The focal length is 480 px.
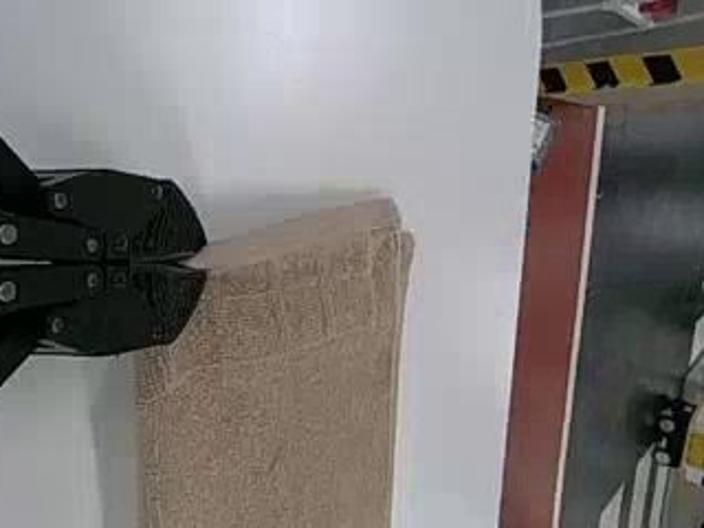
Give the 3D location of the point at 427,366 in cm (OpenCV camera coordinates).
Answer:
(5.5, 7.4, 34.4)

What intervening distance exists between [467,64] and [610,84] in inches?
67.09

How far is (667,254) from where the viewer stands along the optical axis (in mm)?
4015

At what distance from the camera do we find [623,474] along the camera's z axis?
13.558ft

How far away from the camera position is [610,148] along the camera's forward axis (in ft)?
8.960

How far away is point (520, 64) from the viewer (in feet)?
1.186

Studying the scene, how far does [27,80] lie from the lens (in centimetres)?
16.2

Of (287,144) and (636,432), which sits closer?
(287,144)

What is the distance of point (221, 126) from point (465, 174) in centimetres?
18.6

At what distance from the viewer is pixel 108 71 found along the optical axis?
17.8 cm

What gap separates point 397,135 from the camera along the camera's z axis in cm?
28.6

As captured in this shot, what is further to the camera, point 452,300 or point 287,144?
point 452,300

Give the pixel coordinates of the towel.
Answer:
(271,419)

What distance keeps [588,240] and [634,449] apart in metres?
2.753

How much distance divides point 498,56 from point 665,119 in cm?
384.9

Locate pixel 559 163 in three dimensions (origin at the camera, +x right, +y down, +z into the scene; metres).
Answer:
(1.015, -0.489, 2.292)

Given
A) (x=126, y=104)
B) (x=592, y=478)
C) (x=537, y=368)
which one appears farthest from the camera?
(x=592, y=478)

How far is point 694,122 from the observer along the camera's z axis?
3972mm
